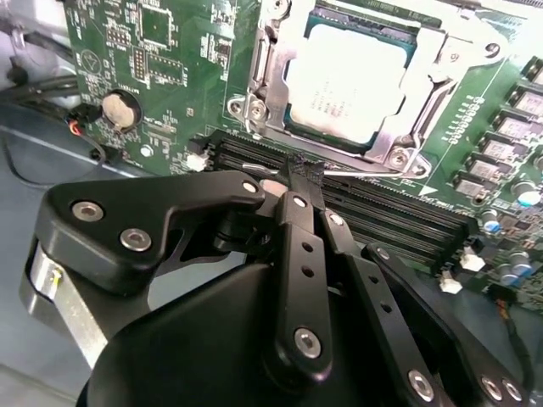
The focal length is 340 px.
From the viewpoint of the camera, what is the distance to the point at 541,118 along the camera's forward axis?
0.130 metres

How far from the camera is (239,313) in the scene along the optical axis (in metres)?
0.071

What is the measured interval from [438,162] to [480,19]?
0.195 feet

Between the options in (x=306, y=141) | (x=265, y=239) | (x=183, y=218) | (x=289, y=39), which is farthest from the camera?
(x=306, y=141)

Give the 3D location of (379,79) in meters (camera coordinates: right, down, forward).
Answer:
(0.044, -0.049, 0.134)

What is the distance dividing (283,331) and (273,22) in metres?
0.121

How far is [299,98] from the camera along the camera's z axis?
0.488ft

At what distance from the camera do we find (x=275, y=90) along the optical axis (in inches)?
5.93

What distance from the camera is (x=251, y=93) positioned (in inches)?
6.16

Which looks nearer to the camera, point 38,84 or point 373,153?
point 373,153

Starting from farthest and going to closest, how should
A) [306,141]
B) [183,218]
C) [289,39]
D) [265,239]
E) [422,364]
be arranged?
[306,141] → [289,39] → [265,239] → [183,218] → [422,364]

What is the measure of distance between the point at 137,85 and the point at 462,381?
18.6 cm

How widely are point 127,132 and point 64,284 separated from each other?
0.150 metres

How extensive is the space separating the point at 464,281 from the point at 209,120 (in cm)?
15.7

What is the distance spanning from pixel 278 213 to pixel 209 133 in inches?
3.55

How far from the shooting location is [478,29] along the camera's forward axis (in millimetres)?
119

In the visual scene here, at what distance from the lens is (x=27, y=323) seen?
0.137m

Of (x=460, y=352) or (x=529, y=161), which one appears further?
(x=529, y=161)

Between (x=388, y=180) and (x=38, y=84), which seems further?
(x=38, y=84)

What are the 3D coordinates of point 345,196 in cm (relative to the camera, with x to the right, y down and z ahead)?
(4.0, -0.3, 17.9)

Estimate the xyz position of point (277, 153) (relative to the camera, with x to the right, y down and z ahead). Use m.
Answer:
(0.004, -0.025, 0.176)

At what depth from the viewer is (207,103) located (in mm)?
173

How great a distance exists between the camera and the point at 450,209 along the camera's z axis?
0.167m
